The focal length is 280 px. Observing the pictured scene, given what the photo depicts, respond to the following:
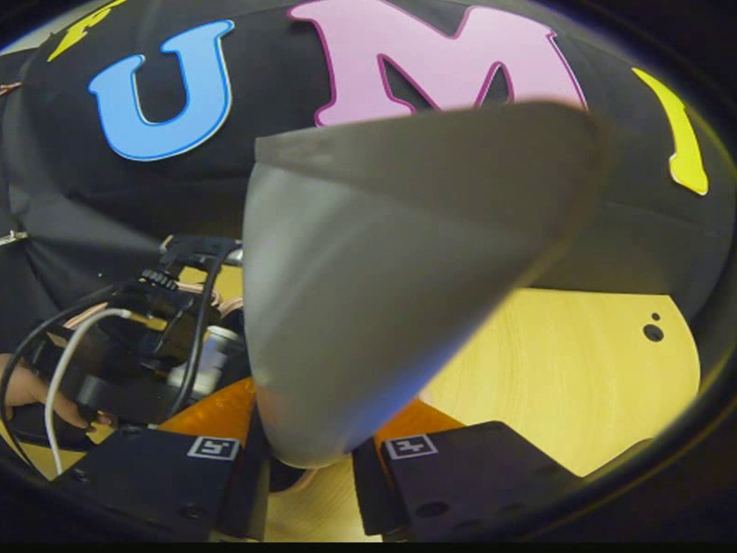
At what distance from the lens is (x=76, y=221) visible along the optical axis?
1.082 ft

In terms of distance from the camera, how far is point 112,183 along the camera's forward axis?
34.0 cm

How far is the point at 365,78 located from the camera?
0.246m

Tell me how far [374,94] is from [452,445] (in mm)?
361

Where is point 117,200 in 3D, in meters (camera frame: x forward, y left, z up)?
(0.368, 0.494, 0.187)

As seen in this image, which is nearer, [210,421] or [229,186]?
[210,421]

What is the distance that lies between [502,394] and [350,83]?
0.453 meters

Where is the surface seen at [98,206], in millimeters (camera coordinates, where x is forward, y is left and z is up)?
(351, 548, 181)

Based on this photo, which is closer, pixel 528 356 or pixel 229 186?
pixel 528 356

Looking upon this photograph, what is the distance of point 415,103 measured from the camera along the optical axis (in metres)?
0.263

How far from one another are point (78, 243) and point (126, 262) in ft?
0.508

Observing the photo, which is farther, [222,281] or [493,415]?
[222,281]

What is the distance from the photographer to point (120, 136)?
28.3cm

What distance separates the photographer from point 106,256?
0.437 metres

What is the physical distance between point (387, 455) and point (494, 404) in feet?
0.881

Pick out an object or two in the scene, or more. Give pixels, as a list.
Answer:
- wooden tabletop (574, 370)
- grey suitcase lid (379, 278)

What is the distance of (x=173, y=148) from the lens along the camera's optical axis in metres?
0.351

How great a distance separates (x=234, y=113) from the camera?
0.321m
